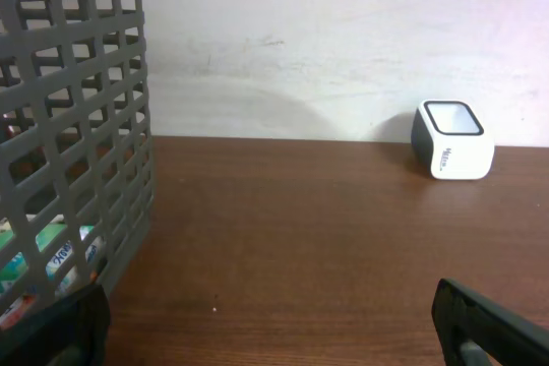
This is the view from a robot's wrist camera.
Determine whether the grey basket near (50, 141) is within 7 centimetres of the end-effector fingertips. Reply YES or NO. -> NO.
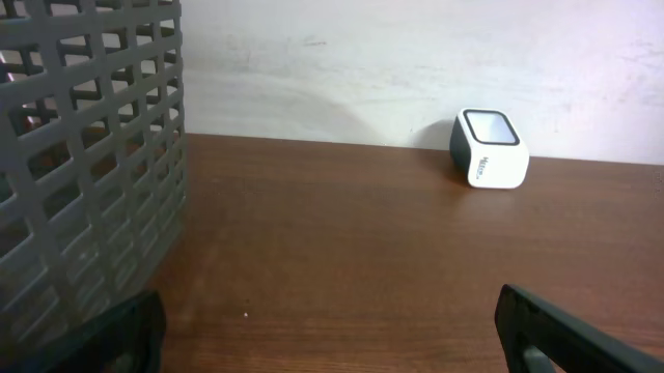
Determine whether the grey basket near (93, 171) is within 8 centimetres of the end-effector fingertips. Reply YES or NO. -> NO.
